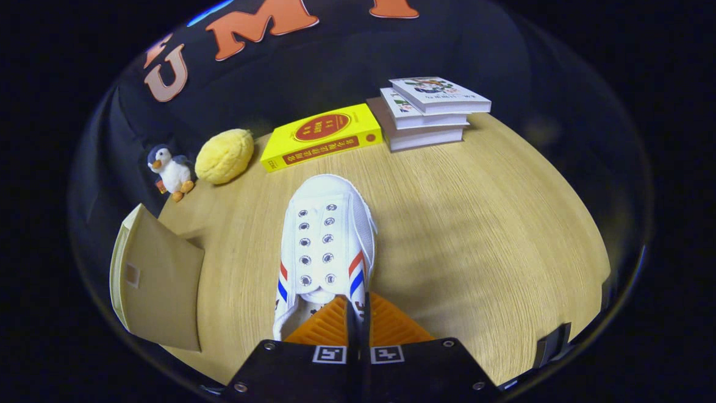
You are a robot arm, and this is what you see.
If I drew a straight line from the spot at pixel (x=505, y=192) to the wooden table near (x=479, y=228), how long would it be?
10.2 cm
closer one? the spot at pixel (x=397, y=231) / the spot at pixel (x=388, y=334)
the spot at pixel (x=388, y=334)
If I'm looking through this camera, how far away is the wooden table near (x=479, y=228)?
24.1 cm
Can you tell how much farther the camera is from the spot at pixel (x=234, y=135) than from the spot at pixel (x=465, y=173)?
10.4 cm
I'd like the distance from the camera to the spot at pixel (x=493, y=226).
23.6 cm
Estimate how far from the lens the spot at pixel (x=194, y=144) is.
66.5 cm
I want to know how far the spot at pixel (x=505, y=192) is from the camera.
27.0 cm
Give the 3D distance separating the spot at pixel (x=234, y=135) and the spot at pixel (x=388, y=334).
55.3 cm
